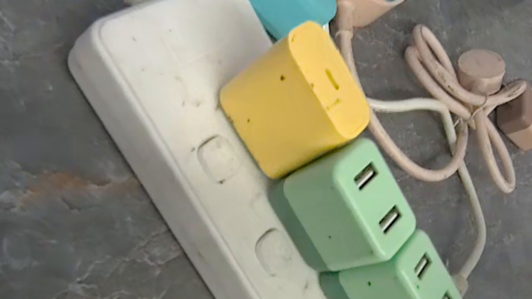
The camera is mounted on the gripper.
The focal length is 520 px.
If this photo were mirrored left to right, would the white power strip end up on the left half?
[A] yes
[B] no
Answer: [B] no
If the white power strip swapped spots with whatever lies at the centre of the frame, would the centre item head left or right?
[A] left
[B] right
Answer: [A] left
